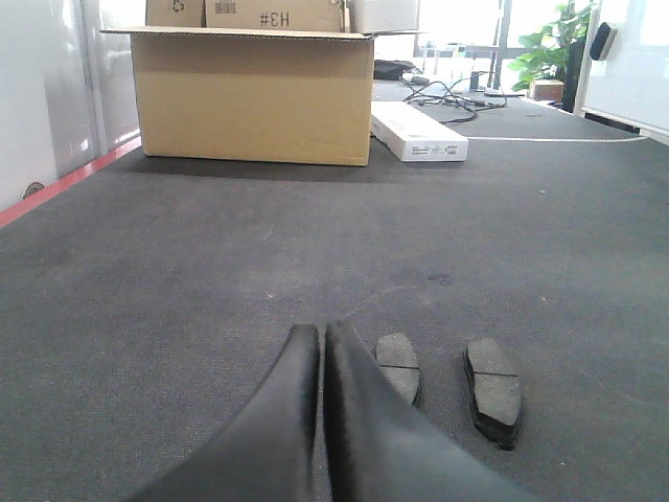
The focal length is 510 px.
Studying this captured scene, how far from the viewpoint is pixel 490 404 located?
0.359 m

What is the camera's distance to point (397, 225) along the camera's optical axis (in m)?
0.716

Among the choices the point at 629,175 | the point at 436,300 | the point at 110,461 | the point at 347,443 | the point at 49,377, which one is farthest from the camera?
the point at 629,175

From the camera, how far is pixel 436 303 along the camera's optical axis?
1.685ft

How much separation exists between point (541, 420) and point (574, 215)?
496 millimetres

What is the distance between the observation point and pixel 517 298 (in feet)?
1.729

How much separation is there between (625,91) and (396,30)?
103.1cm

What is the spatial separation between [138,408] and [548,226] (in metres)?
0.594

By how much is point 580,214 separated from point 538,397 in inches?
18.99

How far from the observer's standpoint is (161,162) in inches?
39.67

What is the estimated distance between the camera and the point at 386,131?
1.208 metres

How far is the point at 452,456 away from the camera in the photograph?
7.1 centimetres

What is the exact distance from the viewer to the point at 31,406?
36.3cm

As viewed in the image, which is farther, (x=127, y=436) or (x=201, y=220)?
(x=201, y=220)

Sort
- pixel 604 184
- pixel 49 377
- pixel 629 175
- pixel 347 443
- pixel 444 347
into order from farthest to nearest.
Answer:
pixel 629 175, pixel 604 184, pixel 444 347, pixel 49 377, pixel 347 443

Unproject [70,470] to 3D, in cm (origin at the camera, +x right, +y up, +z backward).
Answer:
(-14.9, -14.3, -31.4)

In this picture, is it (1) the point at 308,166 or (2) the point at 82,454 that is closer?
(2) the point at 82,454

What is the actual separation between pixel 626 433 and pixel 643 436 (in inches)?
0.41

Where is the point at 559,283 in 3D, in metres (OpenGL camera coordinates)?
(0.257, -0.058, -0.561)

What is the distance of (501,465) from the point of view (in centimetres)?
32.4

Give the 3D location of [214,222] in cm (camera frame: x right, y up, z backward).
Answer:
(-14.4, 1.1, -71.1)

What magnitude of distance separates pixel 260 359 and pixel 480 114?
1531 millimetres

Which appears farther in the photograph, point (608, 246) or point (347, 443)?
point (608, 246)
